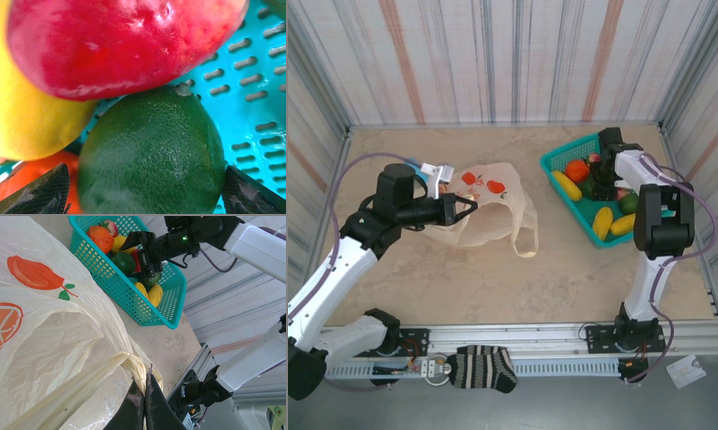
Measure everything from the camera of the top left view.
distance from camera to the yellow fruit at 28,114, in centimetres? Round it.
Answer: Roughly 7 centimetres.
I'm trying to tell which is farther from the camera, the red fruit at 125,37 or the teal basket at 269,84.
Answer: The teal basket.
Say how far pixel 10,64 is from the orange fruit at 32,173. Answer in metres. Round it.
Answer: Roughly 0.08 metres.
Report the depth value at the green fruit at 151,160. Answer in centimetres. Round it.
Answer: Roughly 7 centimetres.
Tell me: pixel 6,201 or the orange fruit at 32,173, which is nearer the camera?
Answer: Pixel 6,201.
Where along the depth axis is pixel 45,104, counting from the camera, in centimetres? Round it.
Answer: Roughly 7 centimetres.
